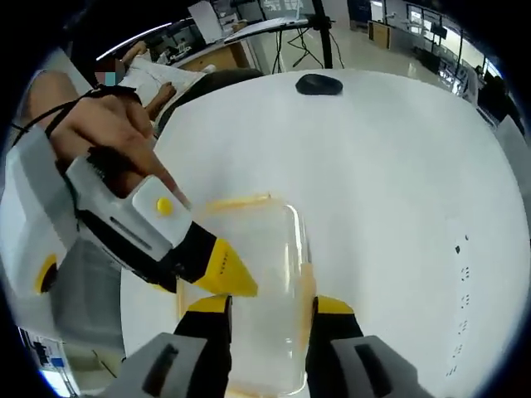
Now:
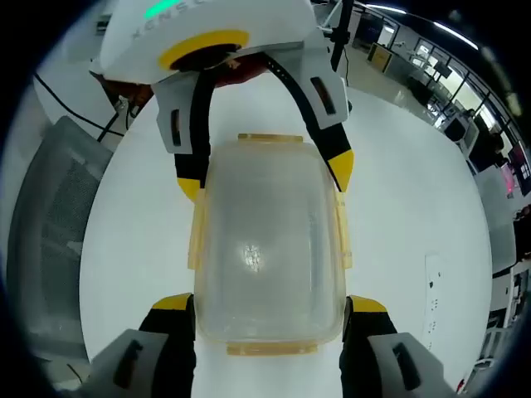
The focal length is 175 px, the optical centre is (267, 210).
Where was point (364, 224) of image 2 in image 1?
[366, 188]
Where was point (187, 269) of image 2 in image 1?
hidden
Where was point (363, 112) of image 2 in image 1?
[358, 87]
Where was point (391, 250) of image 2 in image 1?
[402, 212]
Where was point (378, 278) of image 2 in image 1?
[390, 242]
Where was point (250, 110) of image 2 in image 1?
[250, 112]
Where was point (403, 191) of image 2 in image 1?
[410, 151]
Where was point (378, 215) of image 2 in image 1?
[382, 177]
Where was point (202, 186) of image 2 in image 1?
moved
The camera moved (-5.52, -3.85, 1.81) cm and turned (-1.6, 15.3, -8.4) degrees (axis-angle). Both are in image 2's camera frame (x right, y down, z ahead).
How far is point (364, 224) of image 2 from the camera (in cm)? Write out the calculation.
Match in image 1: (366, 188)
Lens distortion: too large to triangulate
Estimated depth ~ 20.8 cm
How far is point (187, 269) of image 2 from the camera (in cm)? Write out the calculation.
Match in image 1: hidden, so can't triangulate
Estimated depth ~ 17.7 cm
